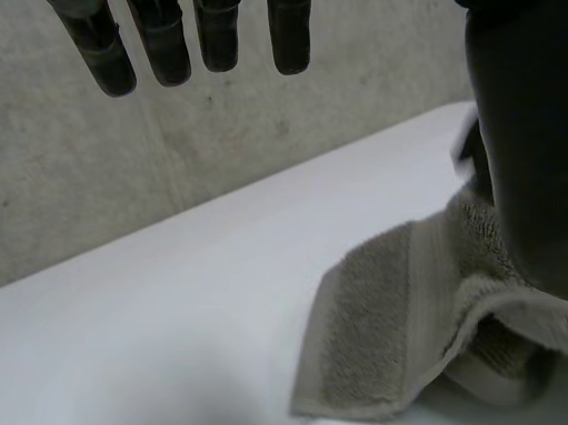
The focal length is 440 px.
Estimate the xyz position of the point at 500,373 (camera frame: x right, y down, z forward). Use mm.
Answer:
(109, 81, 215)

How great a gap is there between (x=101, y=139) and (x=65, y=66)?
102 mm

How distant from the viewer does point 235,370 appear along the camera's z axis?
0.992 feet

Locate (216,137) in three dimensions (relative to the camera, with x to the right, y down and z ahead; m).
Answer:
(-0.107, -0.120, 0.694)

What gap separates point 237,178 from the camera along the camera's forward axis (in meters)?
0.726

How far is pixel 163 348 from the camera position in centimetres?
34.8

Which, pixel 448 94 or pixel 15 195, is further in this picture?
pixel 448 94

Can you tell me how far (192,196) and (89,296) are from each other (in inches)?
9.77

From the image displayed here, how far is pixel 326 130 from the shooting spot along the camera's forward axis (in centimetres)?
80.2

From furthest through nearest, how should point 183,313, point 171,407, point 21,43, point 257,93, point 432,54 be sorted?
point 432,54 > point 257,93 > point 21,43 > point 183,313 > point 171,407

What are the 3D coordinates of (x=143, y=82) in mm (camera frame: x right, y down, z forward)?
(-199, -185, 624)

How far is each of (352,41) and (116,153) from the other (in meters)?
0.467

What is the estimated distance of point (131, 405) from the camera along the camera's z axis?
29.2 cm

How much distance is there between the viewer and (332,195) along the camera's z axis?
0.593 m

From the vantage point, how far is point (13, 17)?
0.533 metres

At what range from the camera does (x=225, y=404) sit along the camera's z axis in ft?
0.891

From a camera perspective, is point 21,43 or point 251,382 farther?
point 21,43

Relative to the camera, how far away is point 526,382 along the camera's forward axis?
0.708 feet

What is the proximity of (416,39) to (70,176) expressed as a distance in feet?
2.287

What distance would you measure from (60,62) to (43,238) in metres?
0.232

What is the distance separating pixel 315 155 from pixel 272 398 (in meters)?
0.578

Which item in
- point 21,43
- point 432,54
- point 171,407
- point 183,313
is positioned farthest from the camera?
point 432,54

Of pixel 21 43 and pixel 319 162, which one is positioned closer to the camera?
pixel 21 43
